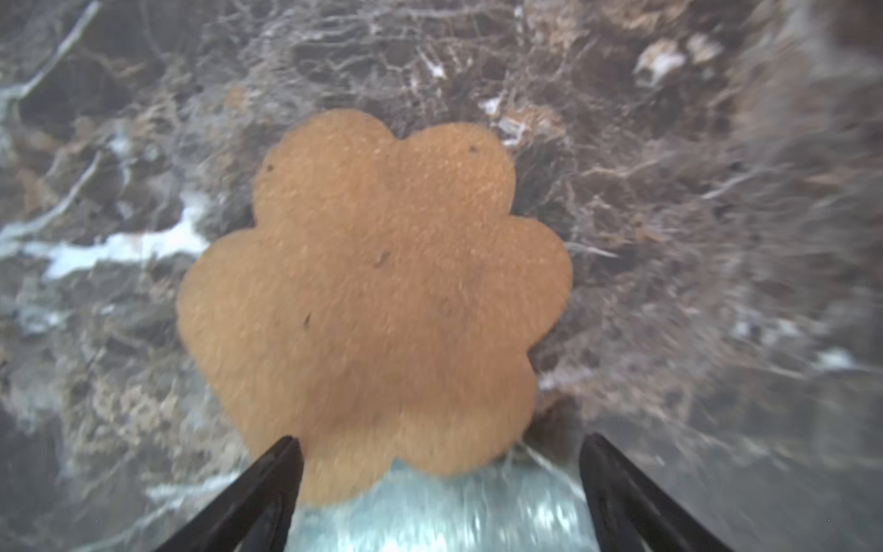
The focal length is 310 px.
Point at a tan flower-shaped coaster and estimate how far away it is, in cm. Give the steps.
Position in the image: (363, 317)
Opposite edges: (281, 142), (478, 466)
Span in pixels = √((478 - 281)² + (466 - 142)²) = 379 px
Real span ≈ 12.3 cm
Distance from the camera = focal length × real span / span in pixels = 310 × 12.3 / 379 = 10.1 cm
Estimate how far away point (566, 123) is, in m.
0.104
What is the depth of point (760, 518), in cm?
10.6
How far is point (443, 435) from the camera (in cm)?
10.5
